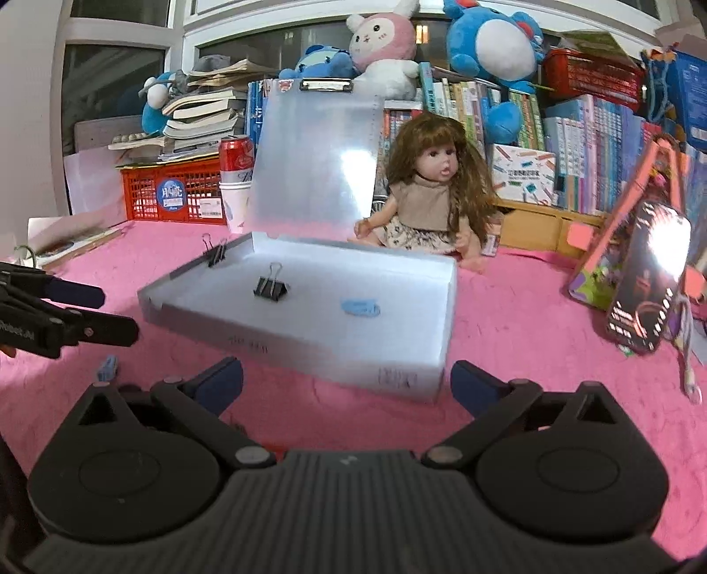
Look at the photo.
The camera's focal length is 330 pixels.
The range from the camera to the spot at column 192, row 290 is 14.2 inches.
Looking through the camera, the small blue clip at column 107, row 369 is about 8.6 inches away.
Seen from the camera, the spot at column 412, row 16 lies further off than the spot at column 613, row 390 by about 14.5 inches.
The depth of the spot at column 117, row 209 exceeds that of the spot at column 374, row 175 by 6.4 inches.
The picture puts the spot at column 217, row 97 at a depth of 21.4 inches.
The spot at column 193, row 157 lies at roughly 23.3 inches from the camera.
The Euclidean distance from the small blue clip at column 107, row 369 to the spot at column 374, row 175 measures 18.6 inches.
